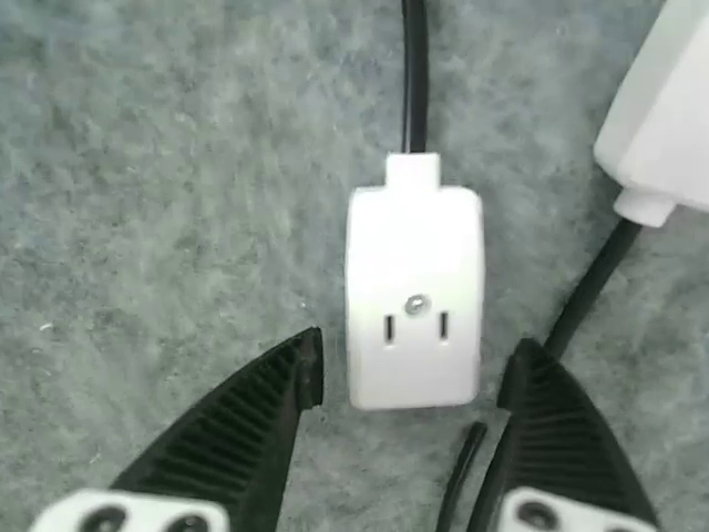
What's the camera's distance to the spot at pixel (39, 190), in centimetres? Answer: 12.1 centimetres
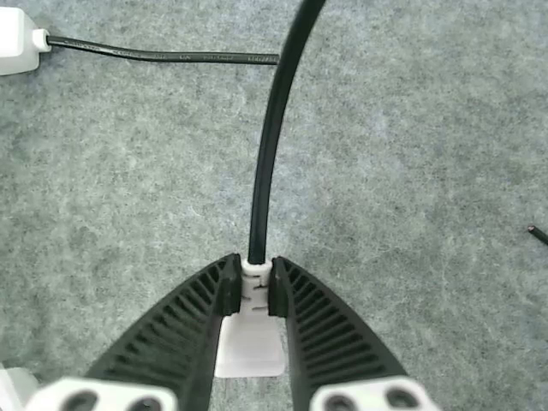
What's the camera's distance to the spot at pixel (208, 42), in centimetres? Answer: 22.3 centimetres
